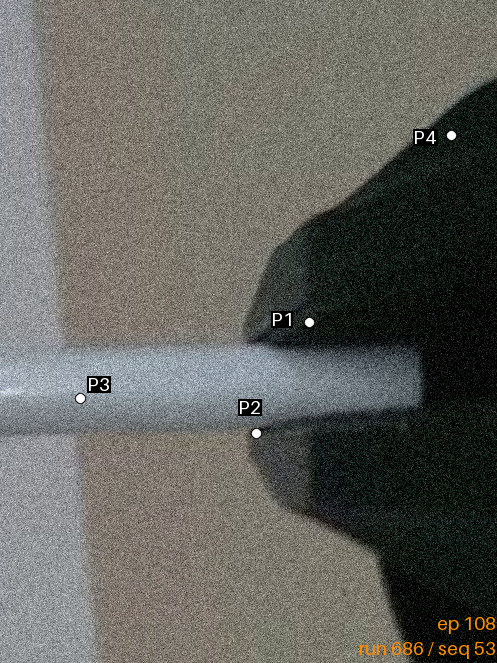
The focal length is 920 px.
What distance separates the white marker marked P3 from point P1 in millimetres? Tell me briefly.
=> Approximately 25 mm.
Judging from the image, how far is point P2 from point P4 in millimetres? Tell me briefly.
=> approx 41 mm
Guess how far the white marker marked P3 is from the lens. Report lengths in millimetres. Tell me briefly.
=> Roughly 90 mm.
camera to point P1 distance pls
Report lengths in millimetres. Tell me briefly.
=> 80 mm or so.
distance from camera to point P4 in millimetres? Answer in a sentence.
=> The camera is 69 mm from point P4.
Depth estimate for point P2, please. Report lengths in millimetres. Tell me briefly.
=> Somewhere near 99 mm.
